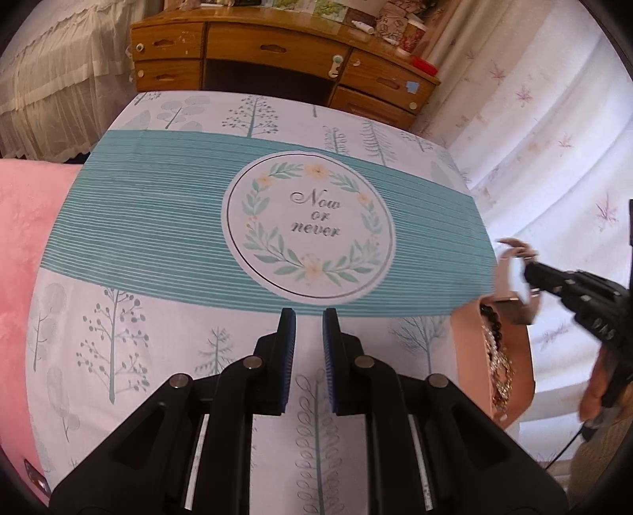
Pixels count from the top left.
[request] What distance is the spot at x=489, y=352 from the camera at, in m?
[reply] 0.230 metres
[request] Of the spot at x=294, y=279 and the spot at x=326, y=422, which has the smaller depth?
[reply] The spot at x=326, y=422
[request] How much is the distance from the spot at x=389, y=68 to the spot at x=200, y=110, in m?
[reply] 0.696 metres
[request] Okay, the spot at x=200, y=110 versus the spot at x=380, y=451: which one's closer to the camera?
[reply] The spot at x=380, y=451
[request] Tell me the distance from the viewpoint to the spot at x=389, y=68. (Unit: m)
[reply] 0.642 metres
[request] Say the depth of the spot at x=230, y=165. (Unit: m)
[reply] 0.273 metres
